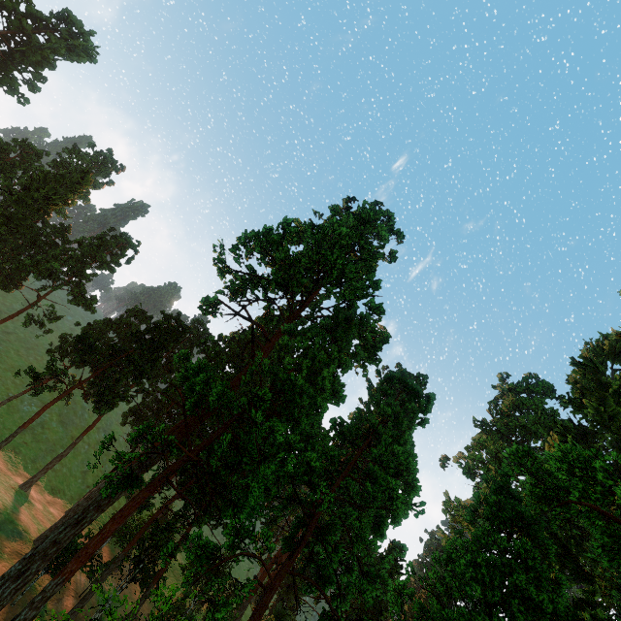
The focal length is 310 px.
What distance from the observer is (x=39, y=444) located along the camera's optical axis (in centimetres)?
4722

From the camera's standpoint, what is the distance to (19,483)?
123ft

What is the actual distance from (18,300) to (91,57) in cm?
5814

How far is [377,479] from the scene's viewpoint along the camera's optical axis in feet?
60.1

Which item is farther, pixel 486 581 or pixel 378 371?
pixel 378 371

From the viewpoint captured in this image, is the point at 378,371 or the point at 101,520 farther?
the point at 101,520

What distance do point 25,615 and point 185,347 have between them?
131 ft

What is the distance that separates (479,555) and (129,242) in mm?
57954

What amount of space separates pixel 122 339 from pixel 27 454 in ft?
65.2

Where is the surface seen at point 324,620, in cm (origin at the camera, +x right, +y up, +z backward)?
(79, -1730, -1733)

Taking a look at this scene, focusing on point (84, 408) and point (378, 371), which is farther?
point (84, 408)

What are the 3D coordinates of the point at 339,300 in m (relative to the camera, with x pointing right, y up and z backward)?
(2.41, 0.86, -26.11)

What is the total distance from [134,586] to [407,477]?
141 feet

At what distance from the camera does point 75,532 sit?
784 inches

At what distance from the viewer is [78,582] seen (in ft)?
101

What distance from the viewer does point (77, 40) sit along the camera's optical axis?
66.7 metres

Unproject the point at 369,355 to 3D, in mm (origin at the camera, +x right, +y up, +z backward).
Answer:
(6227, -4786, -32938)

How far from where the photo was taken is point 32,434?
47.8m

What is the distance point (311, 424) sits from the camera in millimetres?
24875

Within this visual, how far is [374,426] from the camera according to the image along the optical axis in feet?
74.1

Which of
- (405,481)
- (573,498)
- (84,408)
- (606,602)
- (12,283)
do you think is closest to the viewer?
(573,498)

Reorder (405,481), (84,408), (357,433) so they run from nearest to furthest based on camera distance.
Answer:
(405,481), (357,433), (84,408)

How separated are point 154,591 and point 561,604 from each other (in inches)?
790
